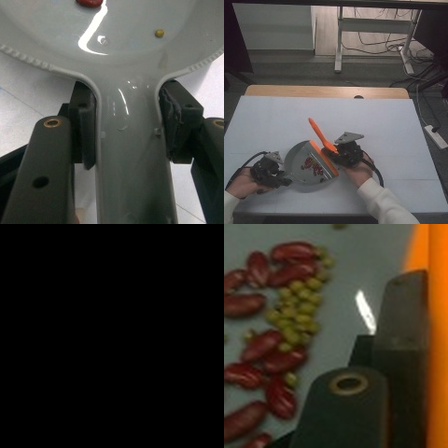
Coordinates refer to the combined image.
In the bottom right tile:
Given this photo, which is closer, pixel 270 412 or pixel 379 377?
pixel 379 377

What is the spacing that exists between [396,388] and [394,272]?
10.4cm

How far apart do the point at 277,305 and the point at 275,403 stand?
0.037 metres

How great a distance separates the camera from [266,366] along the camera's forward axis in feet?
0.554

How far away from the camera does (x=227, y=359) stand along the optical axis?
0.174 meters

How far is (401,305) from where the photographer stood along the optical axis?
0.092 m

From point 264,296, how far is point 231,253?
2.6 centimetres

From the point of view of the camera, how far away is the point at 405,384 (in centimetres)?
7.9

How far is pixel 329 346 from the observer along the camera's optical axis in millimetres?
168

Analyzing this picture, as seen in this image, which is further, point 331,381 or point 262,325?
point 262,325

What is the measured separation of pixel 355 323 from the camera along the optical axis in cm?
17.1

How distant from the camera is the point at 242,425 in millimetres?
161

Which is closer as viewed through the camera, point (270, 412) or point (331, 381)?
point (331, 381)

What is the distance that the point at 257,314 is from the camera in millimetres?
181

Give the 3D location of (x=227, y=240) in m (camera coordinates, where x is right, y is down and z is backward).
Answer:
(-0.042, -0.039, -0.198)

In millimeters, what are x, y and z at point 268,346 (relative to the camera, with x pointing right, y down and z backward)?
(-22, 3, -171)

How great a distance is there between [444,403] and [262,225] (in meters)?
0.140

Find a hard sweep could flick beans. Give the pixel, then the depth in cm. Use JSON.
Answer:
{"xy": [257, 338], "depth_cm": 17.4}
